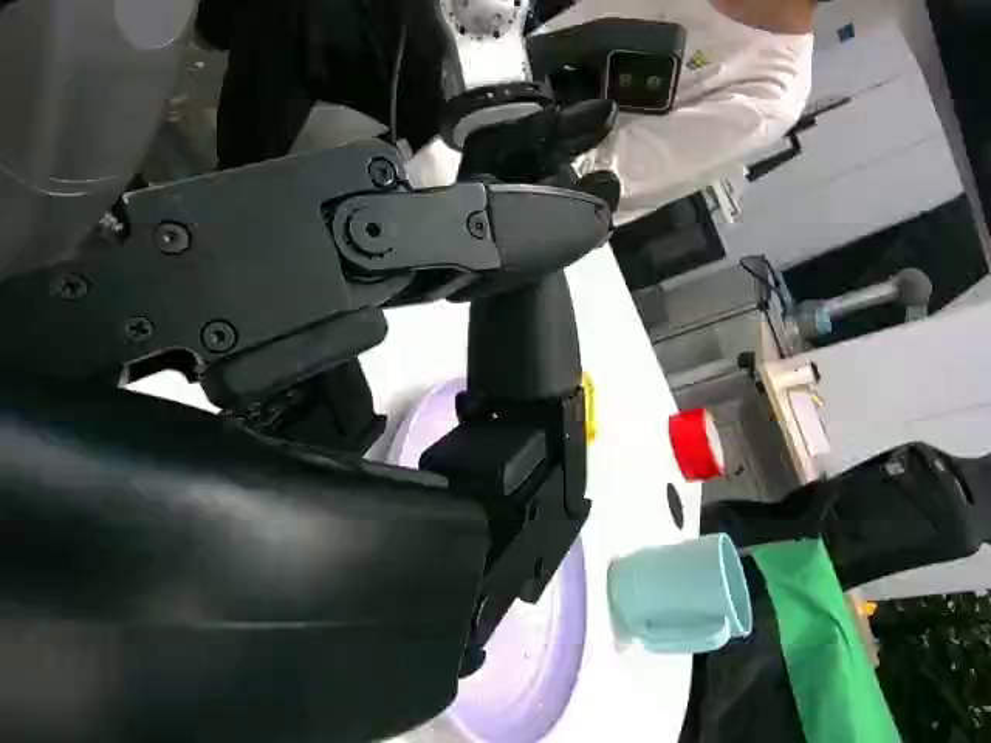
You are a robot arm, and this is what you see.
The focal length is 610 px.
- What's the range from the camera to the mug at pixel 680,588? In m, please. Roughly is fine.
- 0.46m
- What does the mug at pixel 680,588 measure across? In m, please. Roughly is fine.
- 0.11m
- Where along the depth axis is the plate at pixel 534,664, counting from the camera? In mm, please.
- 346mm
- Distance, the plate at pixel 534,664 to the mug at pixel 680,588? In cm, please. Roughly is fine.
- 17cm
